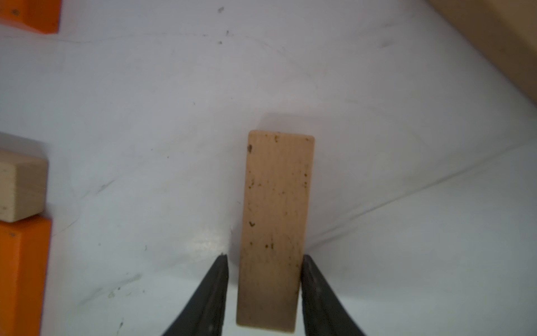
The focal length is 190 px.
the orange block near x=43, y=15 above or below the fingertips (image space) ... Above
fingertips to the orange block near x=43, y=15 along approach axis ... 4 cm
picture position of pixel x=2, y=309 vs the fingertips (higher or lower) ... Lower
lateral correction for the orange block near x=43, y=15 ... Left
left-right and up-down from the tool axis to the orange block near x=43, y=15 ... Left 10 cm / up 10 cm
